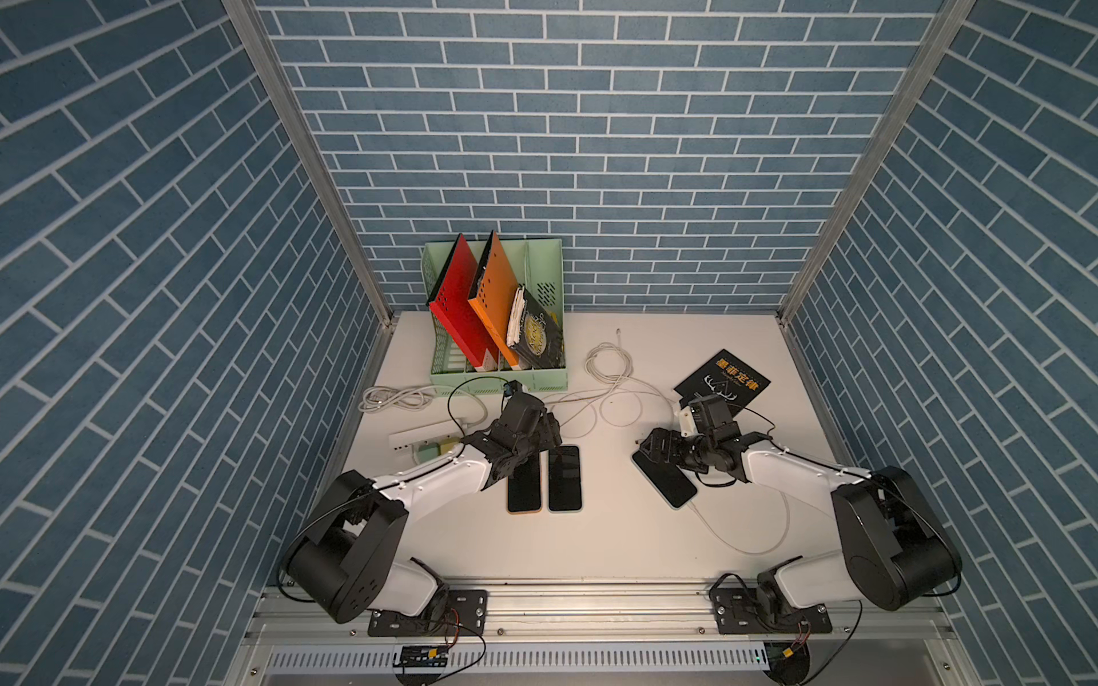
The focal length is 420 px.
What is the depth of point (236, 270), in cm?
71.2
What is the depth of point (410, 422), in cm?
99.7
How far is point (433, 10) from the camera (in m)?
0.717
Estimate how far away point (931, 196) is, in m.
0.780
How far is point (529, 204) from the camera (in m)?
0.998
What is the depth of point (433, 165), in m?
0.927
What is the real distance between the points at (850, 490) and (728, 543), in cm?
43.5
